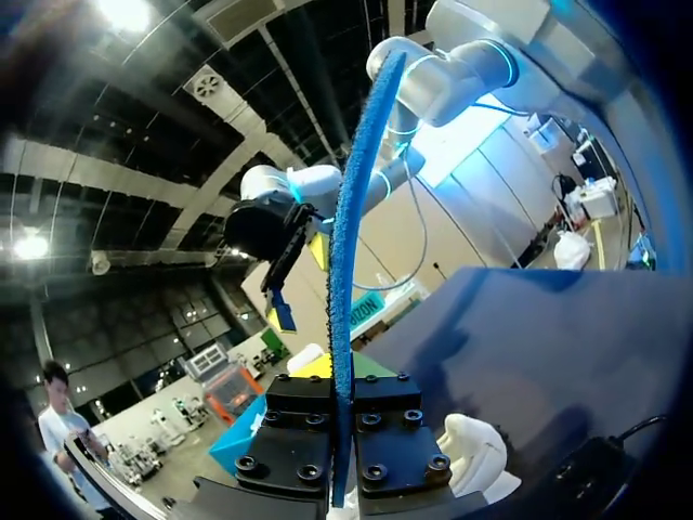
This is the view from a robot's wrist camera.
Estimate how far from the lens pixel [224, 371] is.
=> 2602 mm
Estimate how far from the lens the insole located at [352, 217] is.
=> 65 mm
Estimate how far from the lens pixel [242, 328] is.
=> 7271 mm
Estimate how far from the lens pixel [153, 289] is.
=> 5562 mm
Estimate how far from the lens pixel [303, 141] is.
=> 5506 mm
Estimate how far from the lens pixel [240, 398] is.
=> 2502 mm
